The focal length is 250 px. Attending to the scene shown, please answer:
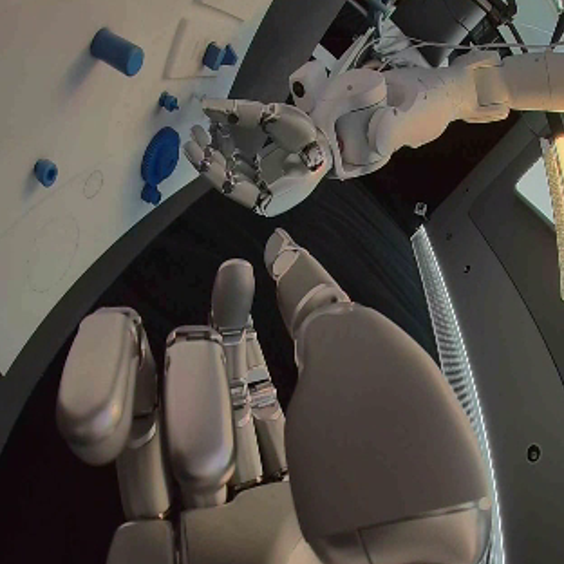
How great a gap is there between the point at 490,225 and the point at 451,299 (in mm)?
687

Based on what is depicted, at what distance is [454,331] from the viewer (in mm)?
1589

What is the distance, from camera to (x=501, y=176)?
1.758 metres

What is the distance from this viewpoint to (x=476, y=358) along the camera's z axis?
1289 millimetres

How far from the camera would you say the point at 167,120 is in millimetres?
256

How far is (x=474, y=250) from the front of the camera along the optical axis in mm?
1755

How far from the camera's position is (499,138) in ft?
6.513

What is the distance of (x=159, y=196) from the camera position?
300 mm

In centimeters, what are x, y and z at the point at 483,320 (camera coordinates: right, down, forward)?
(143.9, 16.3, 136.3)

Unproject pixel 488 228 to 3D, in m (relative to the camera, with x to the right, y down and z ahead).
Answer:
(1.806, -0.469, 1.682)

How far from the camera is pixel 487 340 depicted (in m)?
1.266

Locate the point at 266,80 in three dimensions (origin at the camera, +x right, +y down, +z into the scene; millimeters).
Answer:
(-38, -346, 468)

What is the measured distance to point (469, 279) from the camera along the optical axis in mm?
1679

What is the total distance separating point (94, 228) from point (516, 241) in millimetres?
2293
